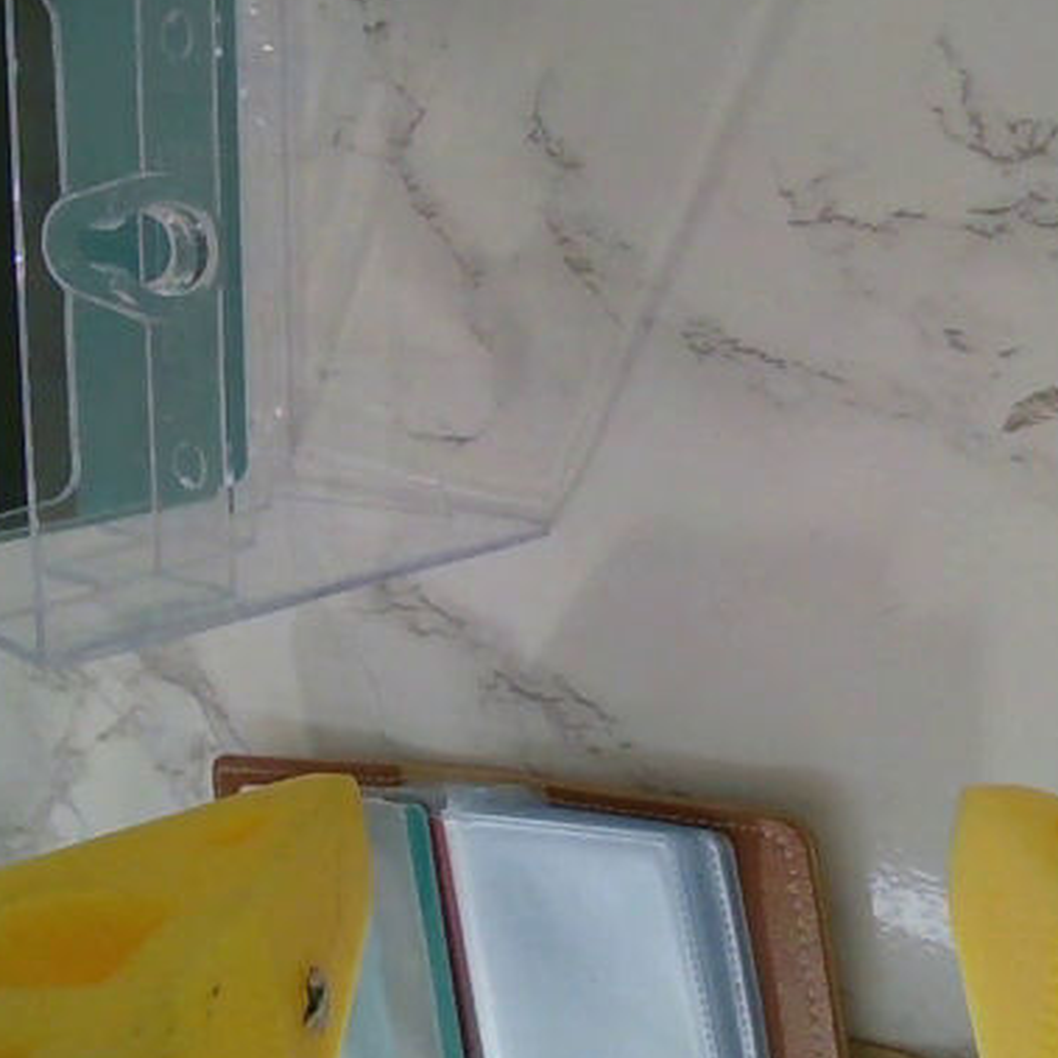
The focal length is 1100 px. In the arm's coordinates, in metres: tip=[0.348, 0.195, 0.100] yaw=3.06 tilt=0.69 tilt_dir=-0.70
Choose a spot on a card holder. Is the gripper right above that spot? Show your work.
Card holder: at (780, 919)
Spot straight below the gripper: (986, 626)
Gap right in the picture: about -0.031 m
Gap up in the picture: about -0.051 m
Picture right, in the arm's axes = (cos(yaw), sin(yaw)) = (cos(3.06), sin(3.06)) = (-0.997, 0.082)
Picture up, in the arm's axes = (-sin(yaw), cos(yaw)) = (-0.082, -0.997)
Move = gap right * picture right + gap up * picture up = -0.031 * (-0.997, 0.082) + (-0.051) * (-0.082, -0.997) = (0.035, 0.048) m
New position = tip + move = (0.348, 0.195) + (0.035, 0.048) = (0.383, 0.243) m
Distance to move = sqrt(0.035^2 + 0.048^2) = 0.059 m
Lined up (within 0.02 m)? 0.059 >= 0.02, so no
